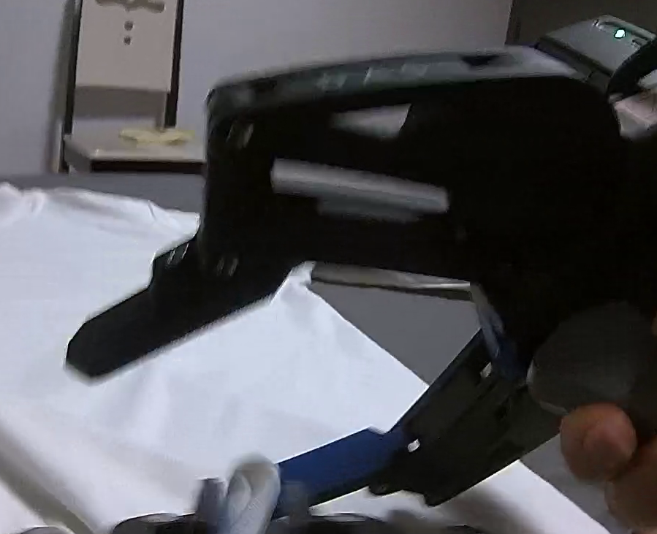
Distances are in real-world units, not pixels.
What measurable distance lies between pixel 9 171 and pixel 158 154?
596 mm

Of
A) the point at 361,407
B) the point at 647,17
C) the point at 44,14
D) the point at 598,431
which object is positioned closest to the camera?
the point at 598,431

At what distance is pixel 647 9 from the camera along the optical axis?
2157mm

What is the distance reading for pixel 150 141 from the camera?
1587 millimetres

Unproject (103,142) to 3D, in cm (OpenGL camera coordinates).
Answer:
(-63.9, 38.6, -149.9)

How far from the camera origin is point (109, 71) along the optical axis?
1639 mm

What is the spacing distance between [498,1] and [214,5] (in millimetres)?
1739

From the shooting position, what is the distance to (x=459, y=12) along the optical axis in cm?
263.2

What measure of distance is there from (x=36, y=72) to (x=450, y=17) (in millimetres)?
1981

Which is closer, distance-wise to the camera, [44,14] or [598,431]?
[598,431]

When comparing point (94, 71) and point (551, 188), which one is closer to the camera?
point (551, 188)

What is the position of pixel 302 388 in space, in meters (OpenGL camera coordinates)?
(-0.013, -0.063, -0.281)

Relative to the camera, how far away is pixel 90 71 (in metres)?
1.602

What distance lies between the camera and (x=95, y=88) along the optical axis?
1649 millimetres

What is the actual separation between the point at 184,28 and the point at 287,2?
455 mm

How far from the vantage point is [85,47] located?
1564 mm

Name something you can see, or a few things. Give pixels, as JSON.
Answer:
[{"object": "sleeve cuff", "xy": [249, 516]}]

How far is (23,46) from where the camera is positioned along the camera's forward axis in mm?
1498
